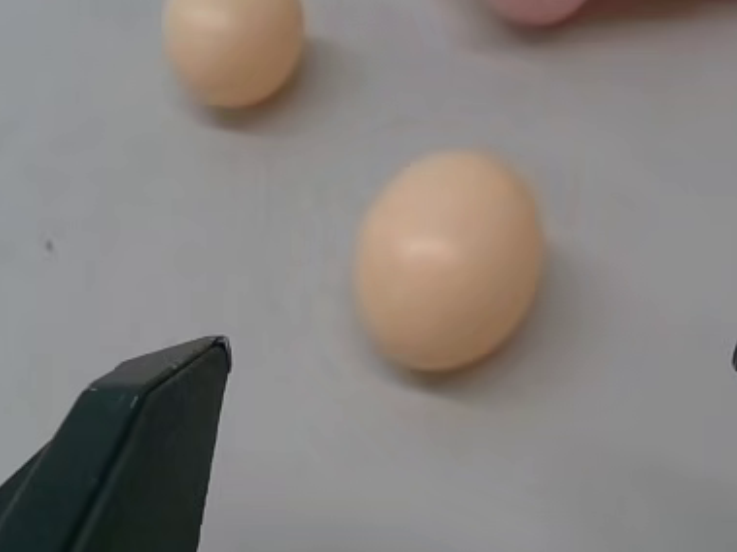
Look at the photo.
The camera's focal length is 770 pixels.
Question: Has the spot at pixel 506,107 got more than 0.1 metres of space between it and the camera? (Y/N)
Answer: Y

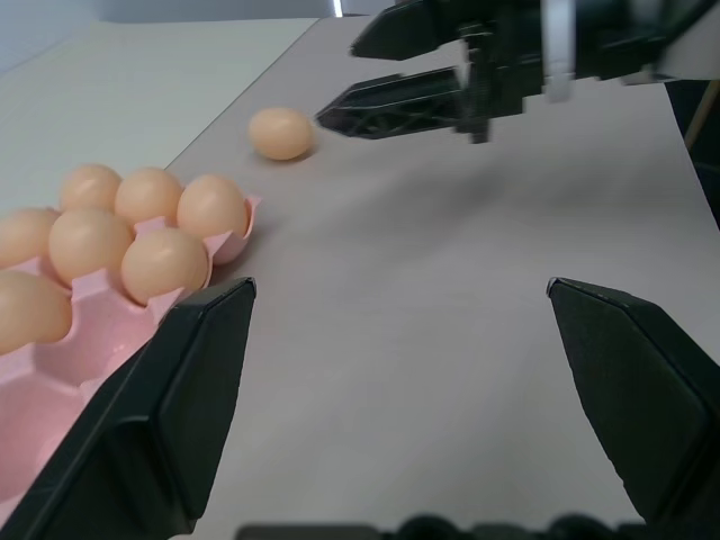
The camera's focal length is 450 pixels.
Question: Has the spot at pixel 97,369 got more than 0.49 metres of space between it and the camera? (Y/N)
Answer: N

